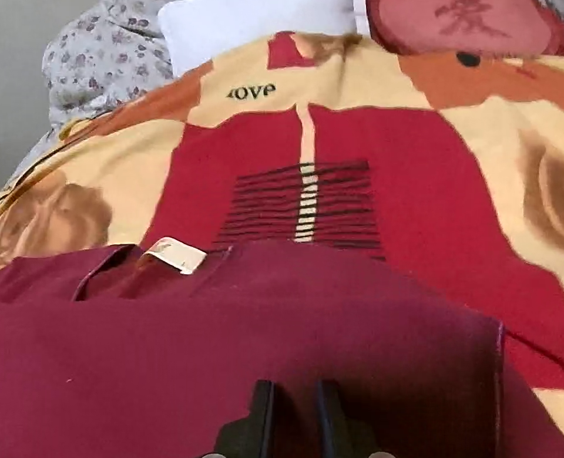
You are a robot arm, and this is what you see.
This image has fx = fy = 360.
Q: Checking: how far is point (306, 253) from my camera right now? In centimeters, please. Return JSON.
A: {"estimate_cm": 16.7}
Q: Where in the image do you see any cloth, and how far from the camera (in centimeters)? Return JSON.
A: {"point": [169, 354], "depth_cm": 13.1}
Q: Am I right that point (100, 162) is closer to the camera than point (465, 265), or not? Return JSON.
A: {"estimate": false}
